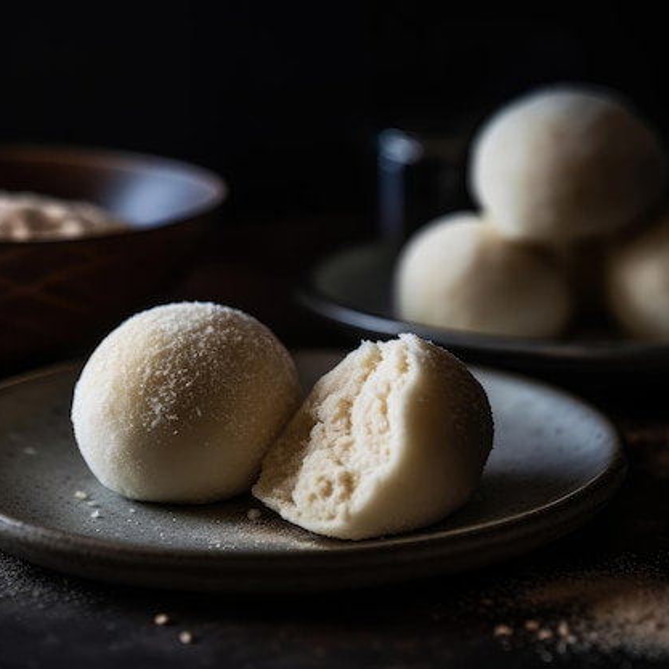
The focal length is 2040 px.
Q: how far between the round steamed bun at (x=381, y=443) and the ceramic plate at (x=228, y=539)
Measure in cm. Roughly is fine.
A: Around 4 cm.
Q: Between pixel (x=116, y=494) and pixel (x=411, y=491), how far is it in cm? Roughly is fine.
A: I'd say 9 cm.
Q: does the camera sit more than 20 cm from the round steamed bun at (x=381, y=443)
A: Yes.
Q: For this image, determine the depth of the ceramic plate at (x=228, y=539). Measure in cm. Roughly is fine.
A: 51 cm or so.
Q: depth from camera for pixel (x=116, y=494)
Measure in cm. Roughly is fine.
A: I'd say 54 cm.
